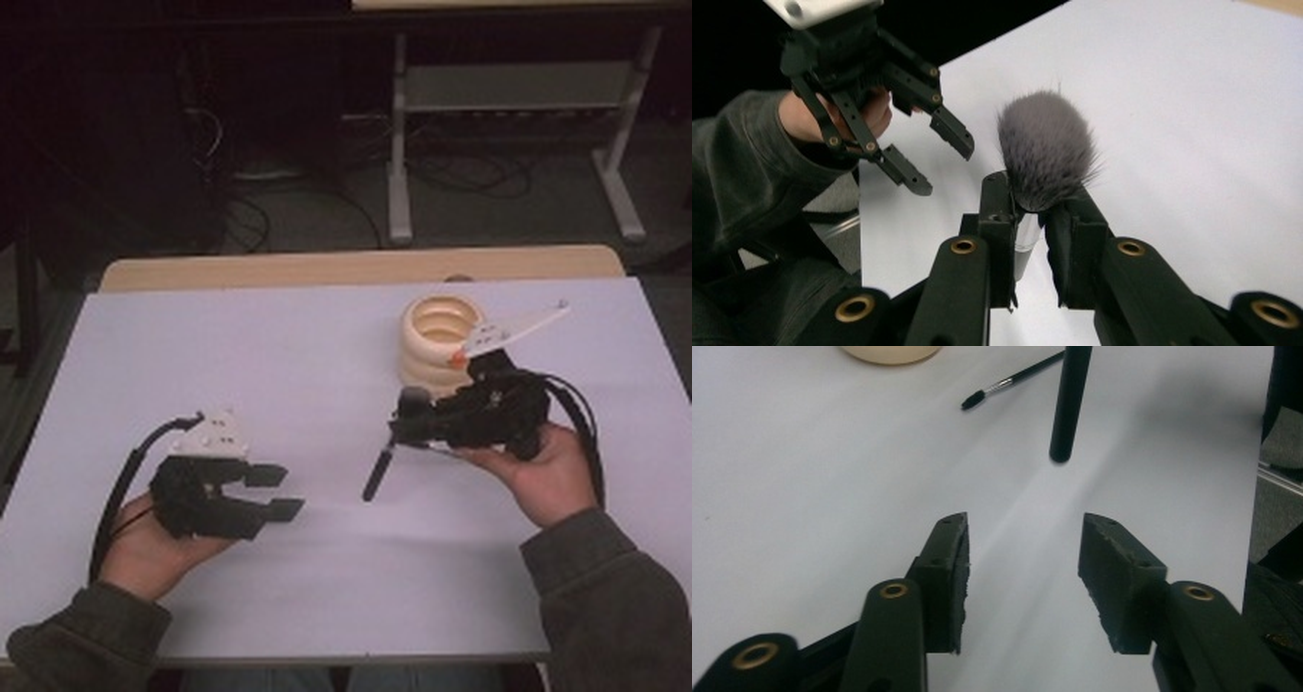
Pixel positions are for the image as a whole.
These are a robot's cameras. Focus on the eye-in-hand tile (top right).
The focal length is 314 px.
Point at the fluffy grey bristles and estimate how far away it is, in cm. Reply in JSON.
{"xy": [1044, 145], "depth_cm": 7.8}
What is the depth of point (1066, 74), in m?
0.390
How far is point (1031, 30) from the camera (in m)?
0.488
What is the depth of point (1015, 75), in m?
0.424
